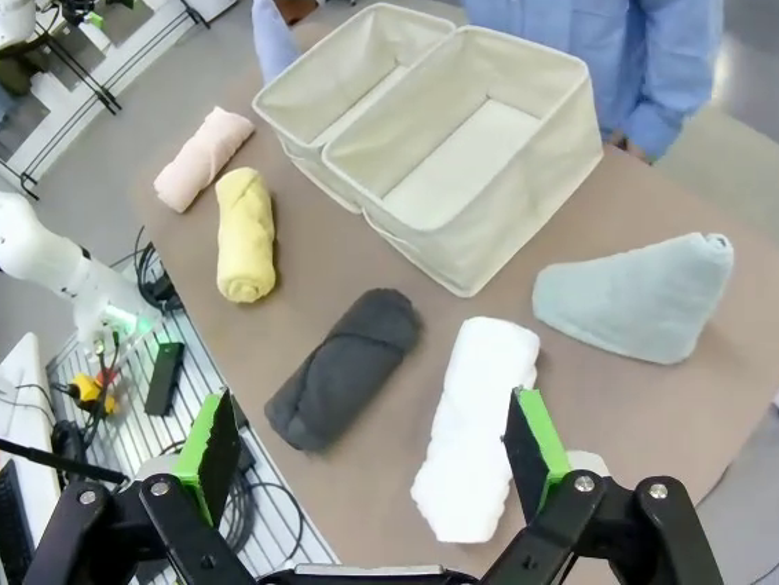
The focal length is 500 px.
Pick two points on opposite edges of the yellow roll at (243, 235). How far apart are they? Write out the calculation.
Physical size ≈ 8.4 cm
Edge pixels: (218, 236), (274, 234)
Size in the image = sqrt((274 - 218)^2 + (236 - 234)^2) = 56 px
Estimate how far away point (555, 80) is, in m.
0.57
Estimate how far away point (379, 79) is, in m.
0.85
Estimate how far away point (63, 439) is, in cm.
89.7
